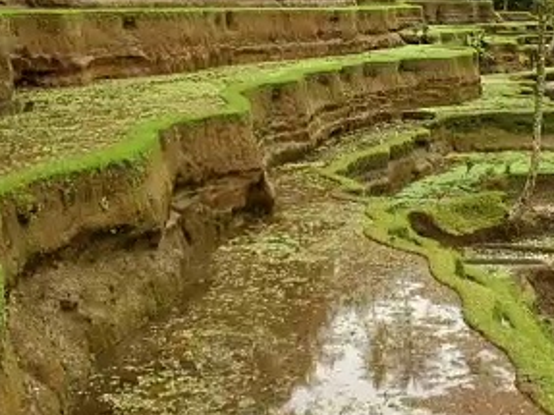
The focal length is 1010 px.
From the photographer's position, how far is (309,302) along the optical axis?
43.3 ft

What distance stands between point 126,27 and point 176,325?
10.3 meters

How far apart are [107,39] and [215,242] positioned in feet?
21.5

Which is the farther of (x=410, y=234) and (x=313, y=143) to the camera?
(x=313, y=143)

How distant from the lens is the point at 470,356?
37.6ft

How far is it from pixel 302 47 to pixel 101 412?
1885 cm

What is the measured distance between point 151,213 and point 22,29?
6740 millimetres

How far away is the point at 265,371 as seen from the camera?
11.0 meters

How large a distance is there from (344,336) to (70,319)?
3245 mm

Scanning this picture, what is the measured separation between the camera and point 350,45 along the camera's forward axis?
97.8 feet

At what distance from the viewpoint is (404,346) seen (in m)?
11.9

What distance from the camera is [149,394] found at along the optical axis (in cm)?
1043

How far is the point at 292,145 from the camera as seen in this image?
21441mm

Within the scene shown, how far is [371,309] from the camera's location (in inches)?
514

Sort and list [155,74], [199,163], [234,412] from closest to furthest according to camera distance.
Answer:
[234,412] → [199,163] → [155,74]

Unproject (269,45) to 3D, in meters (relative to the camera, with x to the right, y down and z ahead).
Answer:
(-0.19, -4.23, 26.43)

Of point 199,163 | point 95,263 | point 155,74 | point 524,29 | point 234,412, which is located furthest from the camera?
point 524,29

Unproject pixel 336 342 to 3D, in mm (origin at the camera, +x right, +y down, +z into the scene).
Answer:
(720, 1623, 12064)

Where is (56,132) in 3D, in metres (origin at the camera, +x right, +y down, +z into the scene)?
(-3.16, -1.09, 14.86)

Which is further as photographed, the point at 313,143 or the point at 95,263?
the point at 313,143

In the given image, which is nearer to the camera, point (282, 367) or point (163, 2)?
point (282, 367)

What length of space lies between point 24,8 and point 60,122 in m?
5.26

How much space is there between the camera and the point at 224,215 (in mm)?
16273
